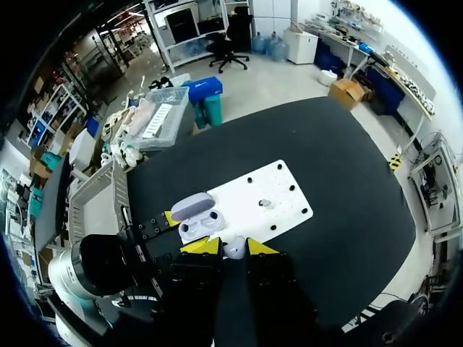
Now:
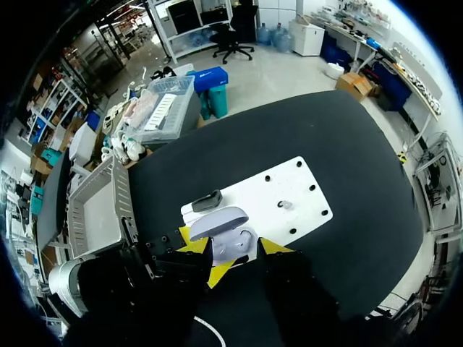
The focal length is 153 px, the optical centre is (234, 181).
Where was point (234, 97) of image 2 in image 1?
[229, 106]
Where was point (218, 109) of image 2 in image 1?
[213, 118]
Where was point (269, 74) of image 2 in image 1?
[263, 83]
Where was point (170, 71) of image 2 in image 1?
[167, 81]
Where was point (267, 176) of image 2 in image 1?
[249, 178]
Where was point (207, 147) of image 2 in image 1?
[197, 154]
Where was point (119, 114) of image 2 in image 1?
[118, 122]
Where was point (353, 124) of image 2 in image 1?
[336, 128]
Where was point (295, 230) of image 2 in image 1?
[275, 226]
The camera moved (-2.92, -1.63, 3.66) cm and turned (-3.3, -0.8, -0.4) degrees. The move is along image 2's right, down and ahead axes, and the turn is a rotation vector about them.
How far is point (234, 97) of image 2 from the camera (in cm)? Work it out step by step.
Same point in image 1: (229, 106)
Lens distortion: too large to triangulate
Estimated depth ~ 145.7 cm
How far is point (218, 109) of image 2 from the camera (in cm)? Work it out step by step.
Same point in image 1: (213, 118)
Lens distortion: too large to triangulate
Estimated depth ~ 126.7 cm
